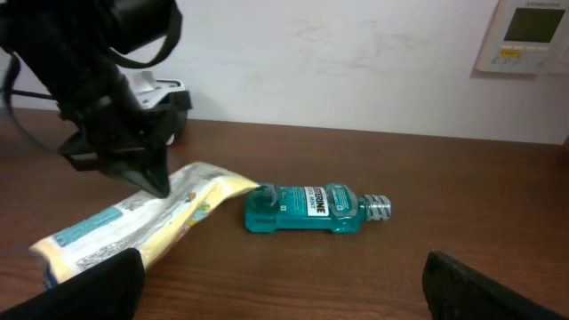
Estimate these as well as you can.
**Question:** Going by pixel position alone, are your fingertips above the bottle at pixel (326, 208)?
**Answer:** No

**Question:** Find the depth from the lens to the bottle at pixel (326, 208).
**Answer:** 33.3 cm

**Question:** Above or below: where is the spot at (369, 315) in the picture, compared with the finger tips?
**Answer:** Below

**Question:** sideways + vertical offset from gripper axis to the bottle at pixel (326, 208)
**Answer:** Right by 5.0 cm, down by 11.9 cm

